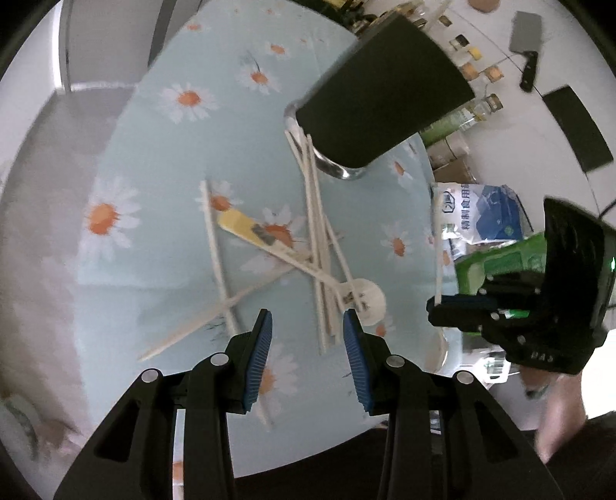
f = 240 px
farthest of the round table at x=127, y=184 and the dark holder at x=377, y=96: dark holder
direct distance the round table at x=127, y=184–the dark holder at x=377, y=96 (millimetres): 198
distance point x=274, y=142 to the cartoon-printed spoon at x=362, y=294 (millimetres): 163
